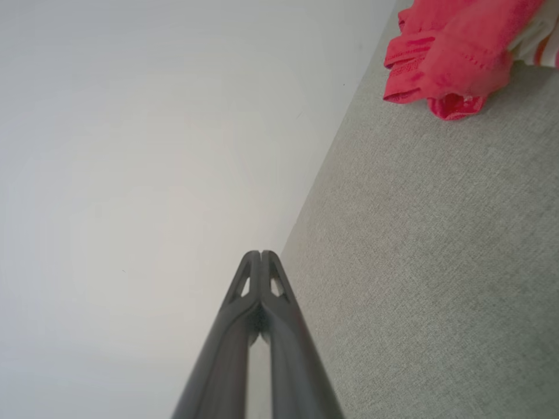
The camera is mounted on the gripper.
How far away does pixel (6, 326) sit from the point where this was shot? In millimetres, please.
I'd say 688 millimetres.
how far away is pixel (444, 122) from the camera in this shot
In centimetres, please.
19.9 centimetres, roughly.
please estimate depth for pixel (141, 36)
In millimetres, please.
About 451 millimetres.
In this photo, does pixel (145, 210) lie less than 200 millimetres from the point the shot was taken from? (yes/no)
no
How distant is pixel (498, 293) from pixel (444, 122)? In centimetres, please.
It's about 11.3 centimetres.
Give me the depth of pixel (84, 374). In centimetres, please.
Its depth is about 78.4 centimetres.
